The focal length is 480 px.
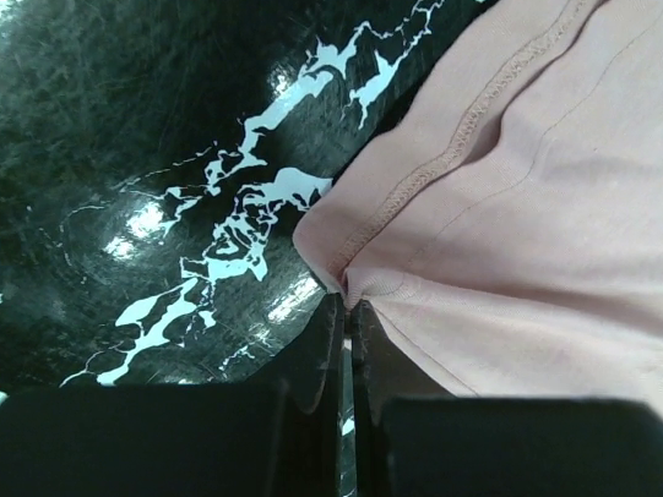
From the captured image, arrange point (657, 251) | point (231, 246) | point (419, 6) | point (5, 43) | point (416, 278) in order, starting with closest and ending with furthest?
point (5, 43), point (419, 6), point (231, 246), point (416, 278), point (657, 251)

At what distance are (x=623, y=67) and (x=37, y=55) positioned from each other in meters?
0.177

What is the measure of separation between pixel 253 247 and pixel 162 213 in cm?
3.0

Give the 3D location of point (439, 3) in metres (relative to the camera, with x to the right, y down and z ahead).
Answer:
(0.031, -0.070, 0.135)

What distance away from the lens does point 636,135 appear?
176 millimetres

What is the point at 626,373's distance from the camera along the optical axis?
0.253m

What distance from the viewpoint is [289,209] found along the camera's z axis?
156mm

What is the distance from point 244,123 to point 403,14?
55 mm

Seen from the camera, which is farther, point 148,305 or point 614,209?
point 614,209

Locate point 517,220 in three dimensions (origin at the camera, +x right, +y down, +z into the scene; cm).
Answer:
(7.2, -1.1, 18.2)

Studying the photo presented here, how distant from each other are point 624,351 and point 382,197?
17.2cm

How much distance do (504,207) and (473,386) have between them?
0.090 metres

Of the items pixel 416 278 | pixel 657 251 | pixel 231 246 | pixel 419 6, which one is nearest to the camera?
pixel 419 6

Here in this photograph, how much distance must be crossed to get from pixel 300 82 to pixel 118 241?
72mm

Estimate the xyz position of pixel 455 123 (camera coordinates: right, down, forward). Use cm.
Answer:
(4.0, -4.1, 15.4)

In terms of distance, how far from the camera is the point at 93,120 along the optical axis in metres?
0.127

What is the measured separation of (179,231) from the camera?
0.490 ft

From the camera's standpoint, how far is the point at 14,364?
0.516ft

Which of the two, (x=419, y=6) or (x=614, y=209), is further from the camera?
(x=614, y=209)

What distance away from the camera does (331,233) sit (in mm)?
164

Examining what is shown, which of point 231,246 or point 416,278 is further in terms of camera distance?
point 416,278

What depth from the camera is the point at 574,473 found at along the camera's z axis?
3.0 centimetres

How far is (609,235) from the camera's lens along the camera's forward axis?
200mm
